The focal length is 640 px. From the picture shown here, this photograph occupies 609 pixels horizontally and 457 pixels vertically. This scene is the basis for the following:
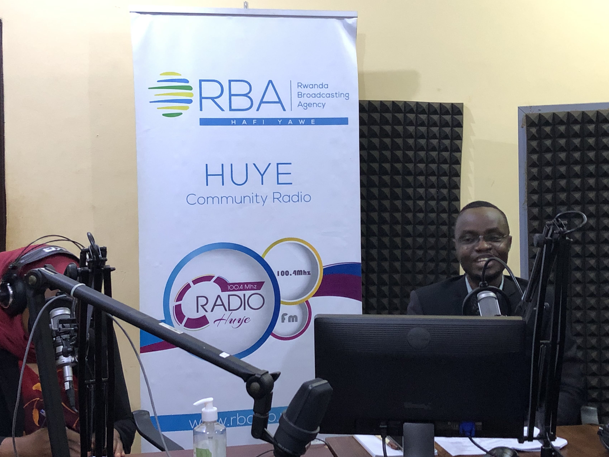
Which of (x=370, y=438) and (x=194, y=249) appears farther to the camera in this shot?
(x=194, y=249)

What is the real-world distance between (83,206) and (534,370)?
216 centimetres

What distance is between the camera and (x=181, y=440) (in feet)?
8.38

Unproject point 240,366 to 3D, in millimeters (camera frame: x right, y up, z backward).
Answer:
(-86, -185, -860)

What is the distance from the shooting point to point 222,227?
8.54 feet

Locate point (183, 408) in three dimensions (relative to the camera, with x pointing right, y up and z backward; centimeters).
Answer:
(-48, -71, -255)

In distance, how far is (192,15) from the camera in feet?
8.42

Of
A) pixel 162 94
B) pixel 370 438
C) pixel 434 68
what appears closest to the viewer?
pixel 370 438

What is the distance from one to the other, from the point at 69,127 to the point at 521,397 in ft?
7.50

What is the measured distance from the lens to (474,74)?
10.3ft

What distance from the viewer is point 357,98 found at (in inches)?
105

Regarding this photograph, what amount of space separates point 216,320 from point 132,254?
0.62m

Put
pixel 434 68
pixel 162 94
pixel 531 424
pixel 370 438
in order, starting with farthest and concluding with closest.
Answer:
pixel 434 68, pixel 162 94, pixel 370 438, pixel 531 424

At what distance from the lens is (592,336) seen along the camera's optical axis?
2972 millimetres

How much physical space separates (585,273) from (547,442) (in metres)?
1.65

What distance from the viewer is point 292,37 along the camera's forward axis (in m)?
2.63

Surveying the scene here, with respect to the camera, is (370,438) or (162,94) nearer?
(370,438)

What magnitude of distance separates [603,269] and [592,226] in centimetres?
21

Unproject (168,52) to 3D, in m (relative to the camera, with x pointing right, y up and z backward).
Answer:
(-0.55, 0.71, -2.57)

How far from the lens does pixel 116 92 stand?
2.93 metres

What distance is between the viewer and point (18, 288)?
106cm

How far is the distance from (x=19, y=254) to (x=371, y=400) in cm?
96
